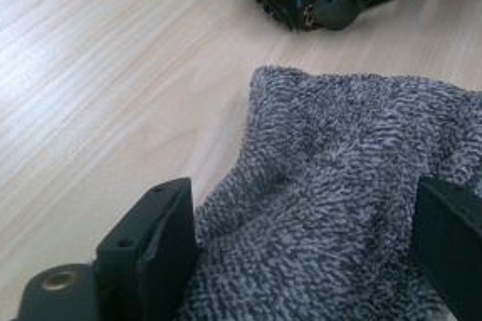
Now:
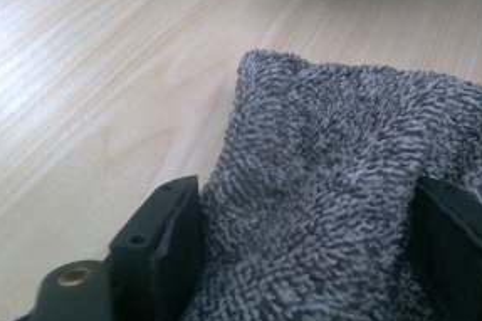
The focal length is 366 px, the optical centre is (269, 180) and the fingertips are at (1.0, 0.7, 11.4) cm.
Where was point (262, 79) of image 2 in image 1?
[272, 89]
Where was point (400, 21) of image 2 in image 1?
[393, 35]
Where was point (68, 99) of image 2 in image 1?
[111, 104]
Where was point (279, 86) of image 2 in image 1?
[285, 94]
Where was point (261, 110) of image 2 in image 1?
[273, 111]
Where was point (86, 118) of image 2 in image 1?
[127, 119]
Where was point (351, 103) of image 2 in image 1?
[342, 106]
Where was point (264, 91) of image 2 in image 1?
[274, 97]
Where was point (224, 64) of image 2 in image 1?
[240, 74]
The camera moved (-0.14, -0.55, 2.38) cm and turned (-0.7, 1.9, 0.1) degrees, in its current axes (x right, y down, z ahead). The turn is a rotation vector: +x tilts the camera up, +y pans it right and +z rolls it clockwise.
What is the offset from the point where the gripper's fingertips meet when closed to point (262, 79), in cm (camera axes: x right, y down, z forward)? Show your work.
Same point in image 1: (272, 89)
Lens distortion: small
With the camera's turn undone = (272, 89) rotated by (0.7, -1.9, -0.1) degrees = (260, 84)
Shift in y = 84 - 79 = 5 px, too small to triangulate
Depth by eye ~ 10.7 cm
Right of the camera = (x - centre x) * depth / focal length = (262 - 269) * 10.7 / 366 = -0.2 cm
Down from the camera = (y - centre y) * depth / focal length = (79 - 180) * 10.7 / 366 = -3.0 cm
Offset = (right, down, depth) - fingertips = (-0.2, -3.0, 10.7) - (1.0, 0.7, 11.4) = (-1.2, -3.7, -0.7) cm
If I closed now, would that point be between the fingertips? no
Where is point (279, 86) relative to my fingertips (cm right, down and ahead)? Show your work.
Same point in image 1: (285, 94)
Lens distortion: small
With the camera's turn undone = (285, 94) rotated by (0.7, -1.9, -0.1) degrees = (273, 89)
Shift in x = 273 - 279 = -6 px, too small to triangulate
Depth by eye ~ 10.6 cm
Right of the camera = (x - centre x) * depth / focal length = (279 - 269) * 10.6 / 366 = 0.3 cm
Down from the camera = (y - centre y) * depth / focal length = (86 - 180) * 10.6 / 366 = -2.7 cm
Offset = (right, down, depth) - fingertips = (0.3, -2.7, 10.6) - (1.0, 0.7, 11.4) = (-0.7, -3.4, -0.8) cm
If I closed now, would that point be between the fingertips? no
